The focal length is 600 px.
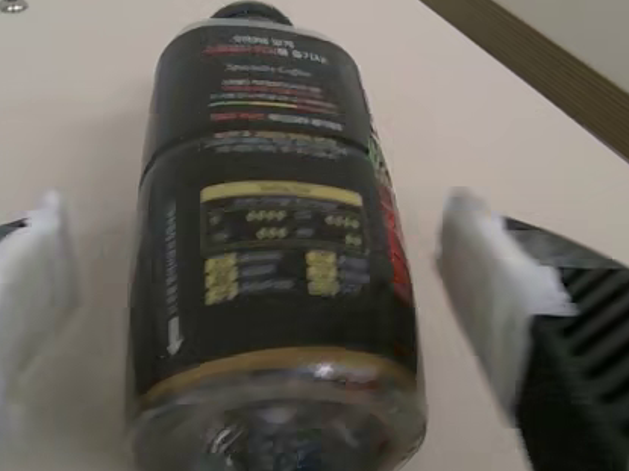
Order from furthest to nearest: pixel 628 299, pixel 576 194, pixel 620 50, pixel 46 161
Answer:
1. pixel 620 50
2. pixel 576 194
3. pixel 46 161
4. pixel 628 299

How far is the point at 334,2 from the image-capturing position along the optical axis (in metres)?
0.336

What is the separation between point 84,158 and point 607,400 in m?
0.198

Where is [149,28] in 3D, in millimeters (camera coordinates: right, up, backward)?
(-81, 102, -291)

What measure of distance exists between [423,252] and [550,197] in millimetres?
67

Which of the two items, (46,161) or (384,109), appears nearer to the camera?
(46,161)

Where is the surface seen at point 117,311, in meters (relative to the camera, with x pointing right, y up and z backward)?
(-0.059, -0.023, -0.177)

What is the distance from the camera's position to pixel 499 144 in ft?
0.862

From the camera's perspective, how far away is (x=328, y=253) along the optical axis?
107 mm

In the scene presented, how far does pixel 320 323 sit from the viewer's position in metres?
0.097

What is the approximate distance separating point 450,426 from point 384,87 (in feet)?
0.553

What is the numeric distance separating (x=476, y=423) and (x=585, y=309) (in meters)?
0.097

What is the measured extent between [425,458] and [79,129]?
0.173 m

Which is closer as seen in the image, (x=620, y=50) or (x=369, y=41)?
(x=369, y=41)

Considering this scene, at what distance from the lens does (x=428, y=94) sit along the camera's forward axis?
11.15 inches

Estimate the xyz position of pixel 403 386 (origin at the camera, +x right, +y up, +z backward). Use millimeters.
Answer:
(15, -26, -103)

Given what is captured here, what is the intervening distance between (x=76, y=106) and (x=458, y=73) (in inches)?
7.19

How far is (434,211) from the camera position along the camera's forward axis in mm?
226

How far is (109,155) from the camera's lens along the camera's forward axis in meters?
0.223

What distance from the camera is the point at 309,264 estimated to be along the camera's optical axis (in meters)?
0.104

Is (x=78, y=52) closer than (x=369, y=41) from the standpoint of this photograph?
Yes

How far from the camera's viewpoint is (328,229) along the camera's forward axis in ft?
0.363

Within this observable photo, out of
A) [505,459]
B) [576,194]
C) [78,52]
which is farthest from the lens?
[78,52]
